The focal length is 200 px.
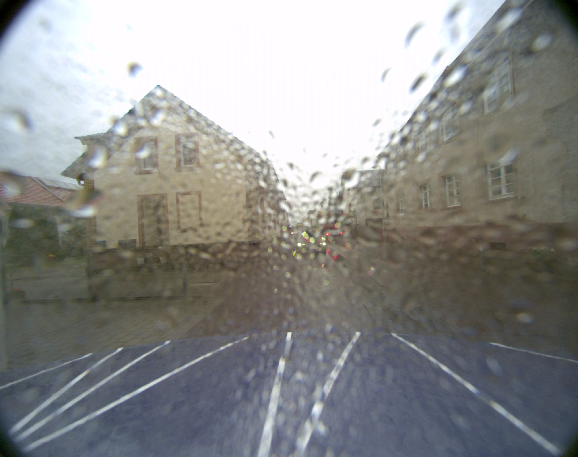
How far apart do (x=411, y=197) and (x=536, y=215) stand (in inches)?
266

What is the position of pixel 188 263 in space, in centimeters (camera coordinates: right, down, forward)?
(-490, 157, 981)

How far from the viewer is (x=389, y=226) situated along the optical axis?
1568 cm

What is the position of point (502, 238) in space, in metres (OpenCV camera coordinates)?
(6.78, 0.24, 6.47)

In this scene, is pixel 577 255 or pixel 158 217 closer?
pixel 577 255

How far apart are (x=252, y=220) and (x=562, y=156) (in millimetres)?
10112

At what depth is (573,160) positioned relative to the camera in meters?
4.72

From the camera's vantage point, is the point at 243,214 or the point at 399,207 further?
the point at 399,207

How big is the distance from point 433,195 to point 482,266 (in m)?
4.35

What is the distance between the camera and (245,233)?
10308mm

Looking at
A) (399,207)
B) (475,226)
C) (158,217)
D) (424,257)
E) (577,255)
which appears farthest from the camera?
(399,207)

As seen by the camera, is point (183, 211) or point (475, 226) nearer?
point (475, 226)

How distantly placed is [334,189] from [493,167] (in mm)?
29325

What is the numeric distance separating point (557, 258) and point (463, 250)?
125 inches

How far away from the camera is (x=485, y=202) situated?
7.16m

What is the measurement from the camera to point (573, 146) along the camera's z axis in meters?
4.69

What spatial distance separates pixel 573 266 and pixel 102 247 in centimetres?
1746

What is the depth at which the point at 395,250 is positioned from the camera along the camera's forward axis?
477 inches

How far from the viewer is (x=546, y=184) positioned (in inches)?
207

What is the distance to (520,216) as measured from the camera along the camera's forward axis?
19.5ft

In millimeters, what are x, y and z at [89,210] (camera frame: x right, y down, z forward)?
(-10570, -1072, 10709)

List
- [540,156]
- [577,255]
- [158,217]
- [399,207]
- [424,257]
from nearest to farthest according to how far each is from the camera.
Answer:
[577,255], [540,156], [424,257], [158,217], [399,207]

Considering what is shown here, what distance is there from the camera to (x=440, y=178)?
30.9 feet
